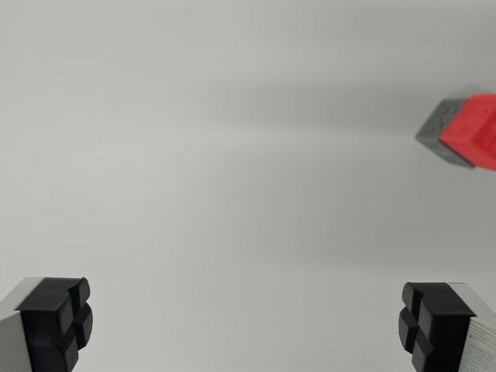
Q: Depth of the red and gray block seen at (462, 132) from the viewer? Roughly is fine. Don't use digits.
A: Three hundred eighty-one millimetres
